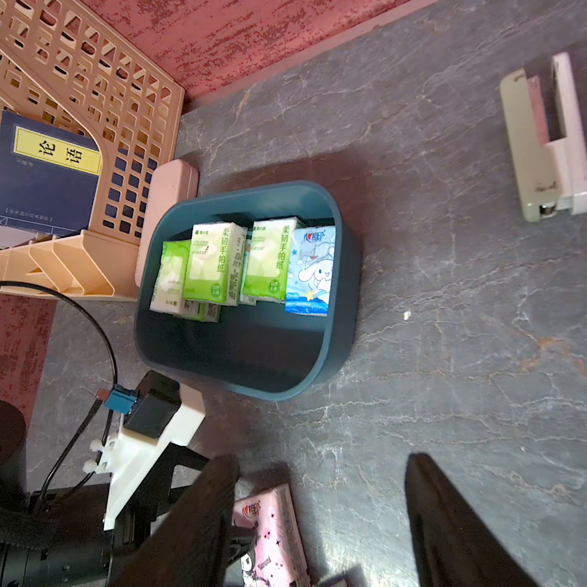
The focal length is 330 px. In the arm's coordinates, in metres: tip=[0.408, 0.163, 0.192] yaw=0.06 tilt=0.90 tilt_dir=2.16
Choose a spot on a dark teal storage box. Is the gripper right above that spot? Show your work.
Dark teal storage box: at (270, 351)
Spot straight below the gripper: (447, 423)
Gap right in the picture ≈ -0.161 m
Gap up in the picture ≈ 0.054 m
Picture right, in the arm's axes = (cos(yaw), sin(yaw)) = (cos(0.06), sin(0.06)) = (0.998, 0.060)
Picture up, in the arm's axes = (-sin(yaw), cos(yaw)) = (-0.060, 0.998)
Move = gap right · picture right + gap up · picture up = -0.161 · (0.998, 0.060) + 0.054 · (-0.060, 0.998) = (-0.164, 0.044) m
Goal = tip + move = (0.408, 0.163) + (-0.164, 0.044) = (0.244, 0.207) m
Length of the move = √((-0.164)² + 0.044²) = 0.170 m
Lined up (within 0.02 m)? 0.170 ≥ 0.02, so no
